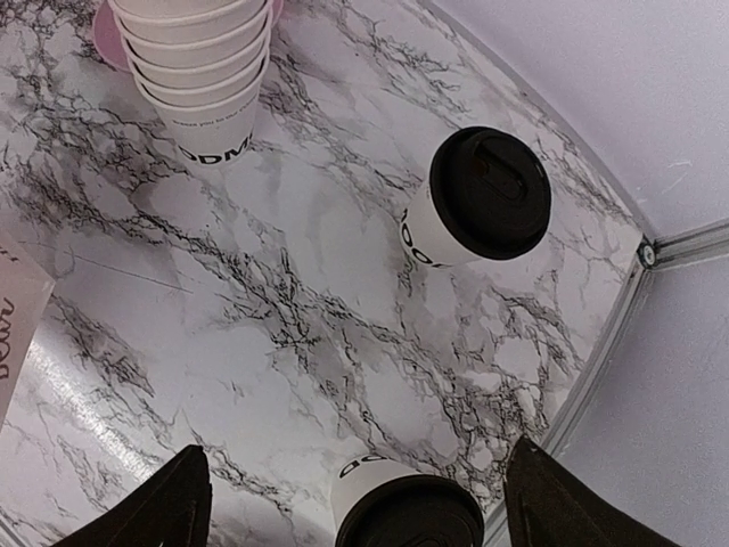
In comparison with the black lid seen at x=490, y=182, is the takeout coffee cup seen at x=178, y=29 positioned left or right in the photo? Answer: left
Where is the black lid vertically in the frame compared to the takeout coffee cup, up or down? Answer: down
If the gripper picked up the black lid, would it bring it closer to the camera or farther from the camera to place it at the takeout coffee cup? Answer: closer
